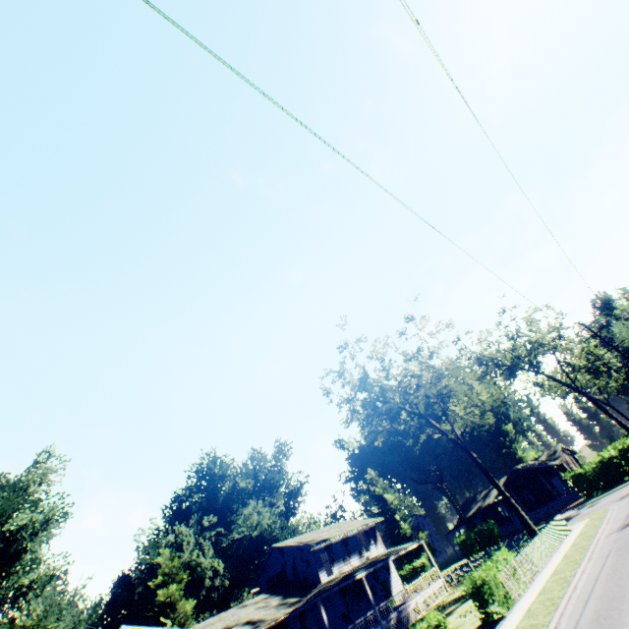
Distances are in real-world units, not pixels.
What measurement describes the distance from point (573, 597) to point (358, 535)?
97.2ft

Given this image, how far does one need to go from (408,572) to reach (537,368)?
126 ft

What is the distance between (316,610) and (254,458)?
34.4 meters

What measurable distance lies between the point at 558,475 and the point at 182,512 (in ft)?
193

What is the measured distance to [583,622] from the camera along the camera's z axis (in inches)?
423

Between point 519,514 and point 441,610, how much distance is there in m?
9.68

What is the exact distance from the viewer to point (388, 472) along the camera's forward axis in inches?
3081

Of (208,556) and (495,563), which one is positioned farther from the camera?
(208,556)

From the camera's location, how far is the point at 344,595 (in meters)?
29.2

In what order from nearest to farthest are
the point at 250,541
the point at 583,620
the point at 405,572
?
the point at 583,620, the point at 250,541, the point at 405,572

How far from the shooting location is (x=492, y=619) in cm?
1527

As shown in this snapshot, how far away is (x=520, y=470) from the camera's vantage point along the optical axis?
157 feet

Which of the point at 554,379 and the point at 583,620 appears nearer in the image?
the point at 583,620

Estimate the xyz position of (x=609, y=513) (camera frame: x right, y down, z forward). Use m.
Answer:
(22.55, 15.20, 24.02)

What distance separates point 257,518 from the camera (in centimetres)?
4153

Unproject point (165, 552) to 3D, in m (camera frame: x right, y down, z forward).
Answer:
(-17.74, 28.39, 37.47)

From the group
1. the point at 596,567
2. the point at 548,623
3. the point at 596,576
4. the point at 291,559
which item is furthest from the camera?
the point at 291,559

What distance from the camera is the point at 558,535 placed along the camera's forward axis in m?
24.0

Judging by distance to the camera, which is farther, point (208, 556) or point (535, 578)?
point (208, 556)

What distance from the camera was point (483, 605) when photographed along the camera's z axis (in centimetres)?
1535

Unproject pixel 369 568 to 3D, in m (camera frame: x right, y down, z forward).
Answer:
(4.67, 21.74, 26.91)

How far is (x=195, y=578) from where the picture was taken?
41.7 meters

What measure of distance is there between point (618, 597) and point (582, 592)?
279 centimetres
